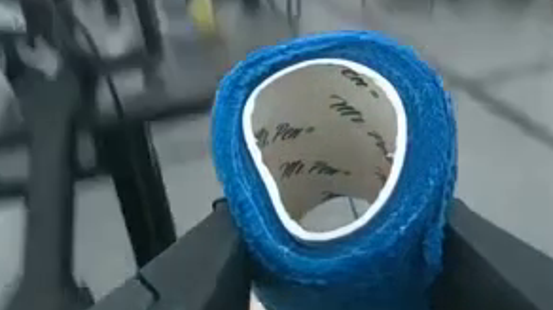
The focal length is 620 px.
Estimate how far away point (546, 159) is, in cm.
230.1
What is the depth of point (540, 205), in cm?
208.7
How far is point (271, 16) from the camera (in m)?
1.262
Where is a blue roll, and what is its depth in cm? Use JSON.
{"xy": [334, 106], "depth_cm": 10.9}
